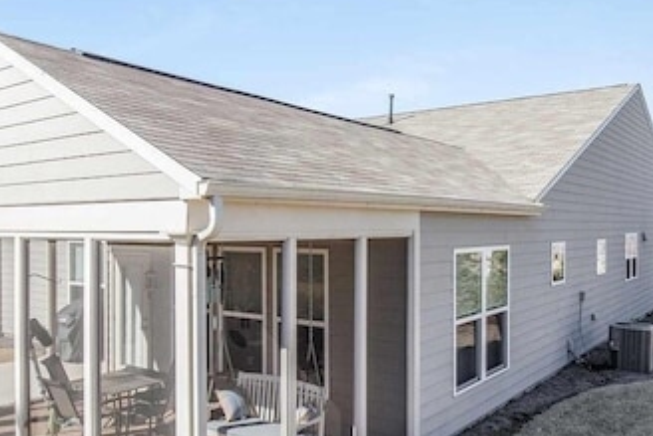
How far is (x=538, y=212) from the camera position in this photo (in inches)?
366

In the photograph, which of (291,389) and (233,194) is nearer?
(233,194)

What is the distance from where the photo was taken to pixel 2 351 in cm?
591

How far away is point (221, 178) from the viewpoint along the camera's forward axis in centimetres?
420

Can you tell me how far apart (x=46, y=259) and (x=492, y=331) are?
578cm

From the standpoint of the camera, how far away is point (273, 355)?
26.0ft

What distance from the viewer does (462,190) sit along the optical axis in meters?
7.97

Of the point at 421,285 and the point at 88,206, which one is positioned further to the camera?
the point at 421,285

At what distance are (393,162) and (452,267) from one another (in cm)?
152

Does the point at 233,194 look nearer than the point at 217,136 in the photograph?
Yes

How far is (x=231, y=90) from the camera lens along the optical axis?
8.34 m

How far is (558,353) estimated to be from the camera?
10.8 meters

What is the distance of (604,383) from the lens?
1000 cm

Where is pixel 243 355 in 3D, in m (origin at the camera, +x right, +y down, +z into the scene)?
(-1.10, 1.87, 8.34)

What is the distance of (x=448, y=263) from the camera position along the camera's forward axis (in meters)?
7.35

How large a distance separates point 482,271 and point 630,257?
8.92m

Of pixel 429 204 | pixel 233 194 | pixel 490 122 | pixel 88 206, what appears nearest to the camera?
pixel 233 194

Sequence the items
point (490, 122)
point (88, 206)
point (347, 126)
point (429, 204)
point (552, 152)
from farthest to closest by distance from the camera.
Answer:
point (490, 122), point (552, 152), point (347, 126), point (429, 204), point (88, 206)

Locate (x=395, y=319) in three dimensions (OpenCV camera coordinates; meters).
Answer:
(0.79, 1.15, 6.85)

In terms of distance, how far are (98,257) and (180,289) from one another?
107 cm

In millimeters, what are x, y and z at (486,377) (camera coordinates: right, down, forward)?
(2227, 2208, 8300)

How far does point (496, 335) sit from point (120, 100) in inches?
235

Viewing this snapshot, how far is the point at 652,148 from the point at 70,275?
15.8 metres
